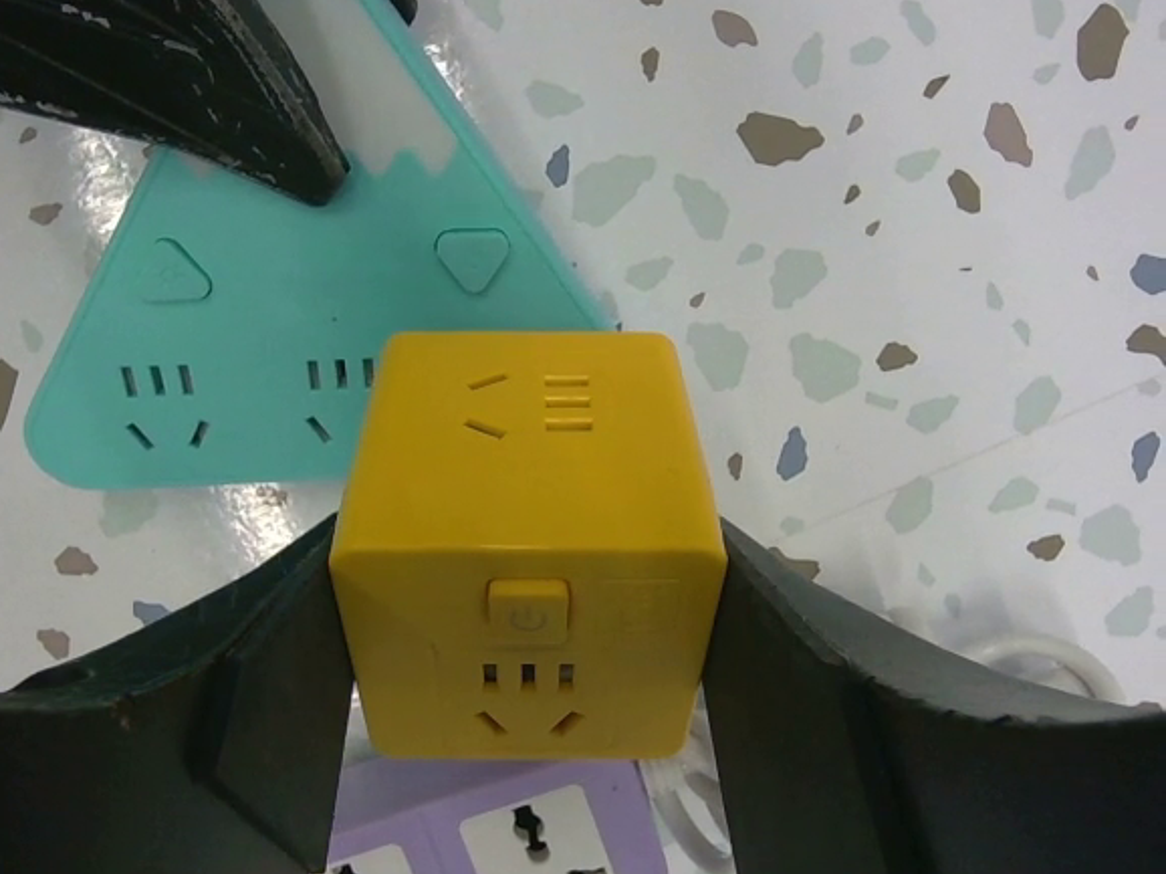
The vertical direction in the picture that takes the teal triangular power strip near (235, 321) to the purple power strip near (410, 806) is down.
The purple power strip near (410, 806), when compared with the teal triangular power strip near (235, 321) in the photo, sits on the right.
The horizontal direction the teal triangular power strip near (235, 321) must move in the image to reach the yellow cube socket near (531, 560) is right.
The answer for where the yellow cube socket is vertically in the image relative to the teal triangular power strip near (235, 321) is down.
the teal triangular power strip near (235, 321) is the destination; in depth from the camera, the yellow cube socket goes farther
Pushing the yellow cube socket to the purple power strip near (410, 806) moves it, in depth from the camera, farther
